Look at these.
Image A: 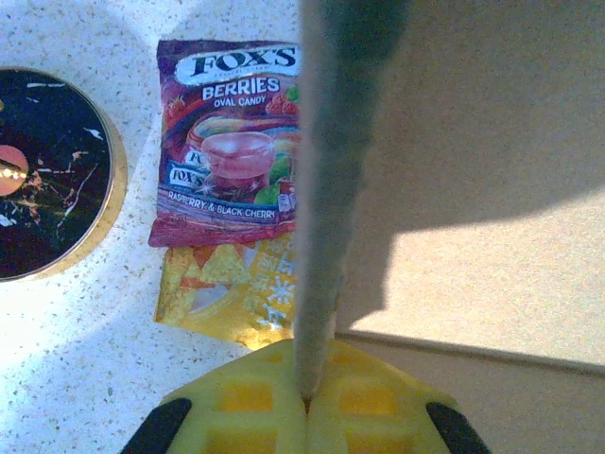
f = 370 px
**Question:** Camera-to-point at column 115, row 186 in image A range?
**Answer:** about 0.258 meters

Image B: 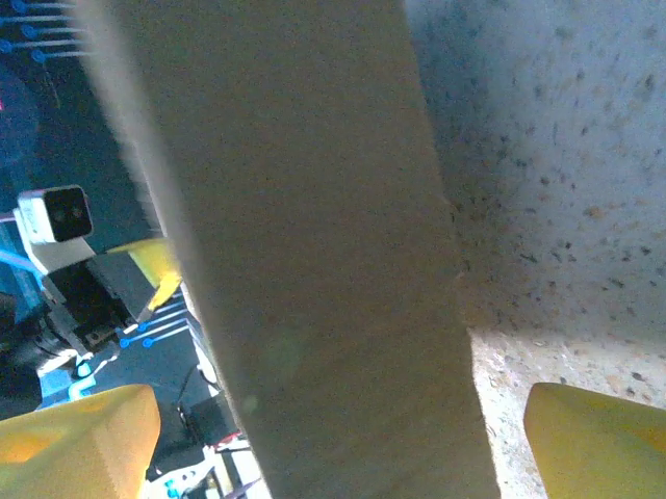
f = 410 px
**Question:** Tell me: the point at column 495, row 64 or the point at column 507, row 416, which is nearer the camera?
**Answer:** the point at column 495, row 64

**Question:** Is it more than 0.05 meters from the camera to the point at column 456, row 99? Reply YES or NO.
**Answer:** YES

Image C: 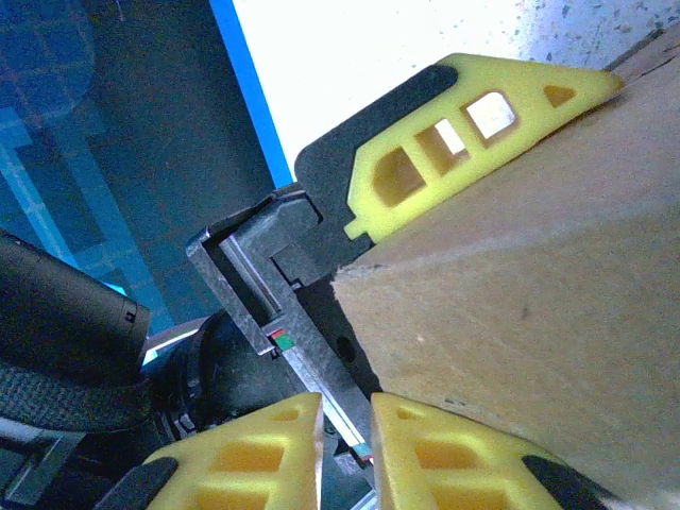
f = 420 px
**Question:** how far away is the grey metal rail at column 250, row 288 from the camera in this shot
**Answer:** about 0.104 meters

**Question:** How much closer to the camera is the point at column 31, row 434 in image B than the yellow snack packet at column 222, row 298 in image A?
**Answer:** 0.173 meters

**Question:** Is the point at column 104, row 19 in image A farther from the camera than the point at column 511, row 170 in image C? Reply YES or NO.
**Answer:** YES

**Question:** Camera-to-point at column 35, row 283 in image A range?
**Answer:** about 0.263 meters

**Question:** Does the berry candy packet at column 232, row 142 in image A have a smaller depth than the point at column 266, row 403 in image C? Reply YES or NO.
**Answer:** NO

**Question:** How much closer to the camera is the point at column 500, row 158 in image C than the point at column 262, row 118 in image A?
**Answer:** 0.154 meters

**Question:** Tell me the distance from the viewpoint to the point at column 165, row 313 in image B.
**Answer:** about 0.833 meters

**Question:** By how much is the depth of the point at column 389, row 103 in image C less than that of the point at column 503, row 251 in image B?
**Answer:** 0.036 meters

